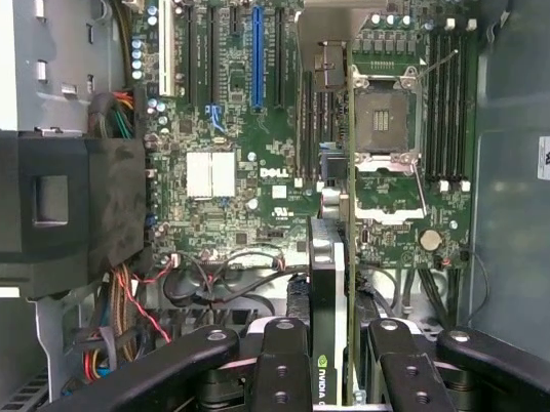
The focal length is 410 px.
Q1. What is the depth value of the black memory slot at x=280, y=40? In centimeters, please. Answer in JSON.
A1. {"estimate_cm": 37.0}

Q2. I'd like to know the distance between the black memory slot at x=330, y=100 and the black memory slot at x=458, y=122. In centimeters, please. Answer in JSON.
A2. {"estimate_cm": 12.2}

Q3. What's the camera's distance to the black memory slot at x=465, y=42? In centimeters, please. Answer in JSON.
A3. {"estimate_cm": 37.4}

